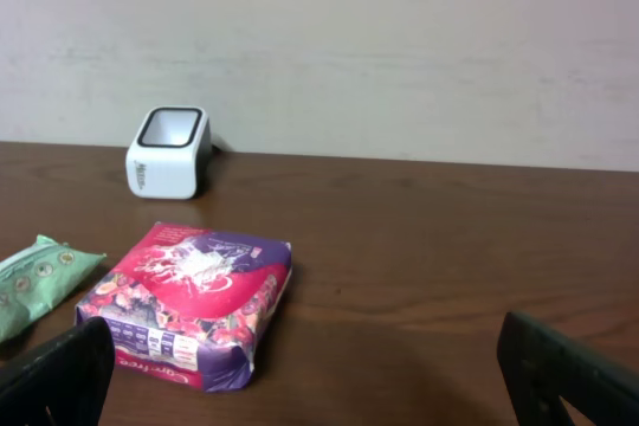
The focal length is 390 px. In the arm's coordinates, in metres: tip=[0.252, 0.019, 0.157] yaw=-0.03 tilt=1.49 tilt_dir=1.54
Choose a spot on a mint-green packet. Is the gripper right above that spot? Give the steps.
Mint-green packet: pixel (20, 289)
Where the gripper would land: below the image
Error right in the image ~ -0.227 m
Error up in the image ~ 0.170 m
Image right, in the arm's axes = (cos(yaw), sin(yaw)) = (cos(-0.03), sin(-0.03)) = (1.000, -0.030)
Image up, in the arm's axes = (-sin(yaw), cos(yaw)) = (0.030, 1.000)
Move = error right * image right + error up * image up = -0.227 * (1.000, -0.030) + 0.170 * (0.030, 1.000) = (-0.222, 0.177) m
Goal = tip + move = (0.252, 0.019) + (-0.222, 0.177) = (0.030, 0.196) m
Length of the move = sqrt((-0.222)**2 + 0.177**2) = 0.284 m
Lined up (within 0.02 m)? 0.284 >= 0.02, so no
